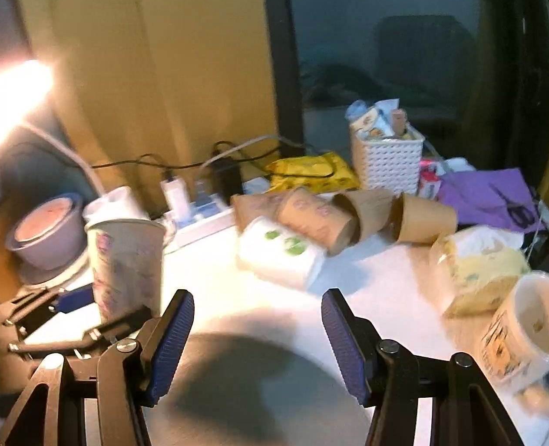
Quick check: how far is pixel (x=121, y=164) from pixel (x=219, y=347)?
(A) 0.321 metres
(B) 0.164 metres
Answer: A
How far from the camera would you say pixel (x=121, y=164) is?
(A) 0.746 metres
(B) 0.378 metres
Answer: B
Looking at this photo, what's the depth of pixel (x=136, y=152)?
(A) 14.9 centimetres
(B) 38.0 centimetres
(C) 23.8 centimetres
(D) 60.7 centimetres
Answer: B
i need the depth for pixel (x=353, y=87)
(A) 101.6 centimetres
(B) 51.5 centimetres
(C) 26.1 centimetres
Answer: B
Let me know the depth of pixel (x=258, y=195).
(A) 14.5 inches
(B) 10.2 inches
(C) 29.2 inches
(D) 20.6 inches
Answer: A
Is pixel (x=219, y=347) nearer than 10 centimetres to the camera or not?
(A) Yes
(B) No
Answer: B
